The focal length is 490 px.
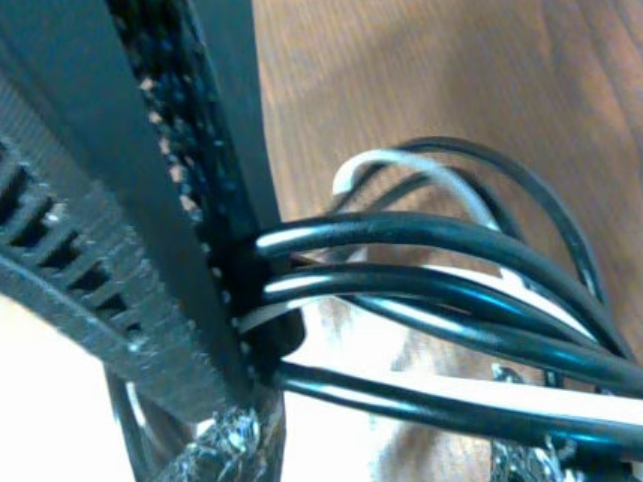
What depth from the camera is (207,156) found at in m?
0.072

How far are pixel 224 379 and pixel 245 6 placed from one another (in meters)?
0.055

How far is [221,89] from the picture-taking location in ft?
0.229

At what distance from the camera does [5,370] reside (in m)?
0.253

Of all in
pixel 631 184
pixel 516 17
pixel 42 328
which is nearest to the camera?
pixel 631 184

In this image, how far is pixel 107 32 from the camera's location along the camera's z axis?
0.186ft

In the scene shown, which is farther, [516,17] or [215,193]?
[516,17]

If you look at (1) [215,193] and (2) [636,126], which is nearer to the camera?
(1) [215,193]

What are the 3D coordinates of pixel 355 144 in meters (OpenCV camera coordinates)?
(0.017, -0.046, 0.232)

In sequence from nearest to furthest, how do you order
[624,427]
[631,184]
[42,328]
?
[624,427], [631,184], [42,328]

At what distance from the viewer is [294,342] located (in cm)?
8.1

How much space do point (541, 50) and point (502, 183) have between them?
0.071m

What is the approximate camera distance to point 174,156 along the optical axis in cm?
7.2

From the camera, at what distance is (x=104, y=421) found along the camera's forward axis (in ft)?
0.748

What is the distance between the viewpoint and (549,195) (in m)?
0.190

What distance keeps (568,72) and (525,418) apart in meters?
0.196

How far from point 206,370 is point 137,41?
0.149 ft

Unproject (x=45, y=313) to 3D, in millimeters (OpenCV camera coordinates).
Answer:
(-41, 11, 78)

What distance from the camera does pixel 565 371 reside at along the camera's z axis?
67mm

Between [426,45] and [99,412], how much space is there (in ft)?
0.760

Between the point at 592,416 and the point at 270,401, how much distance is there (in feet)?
0.164

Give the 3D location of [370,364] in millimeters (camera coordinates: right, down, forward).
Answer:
(21, 50, 195)

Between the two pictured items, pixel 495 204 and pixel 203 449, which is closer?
pixel 203 449
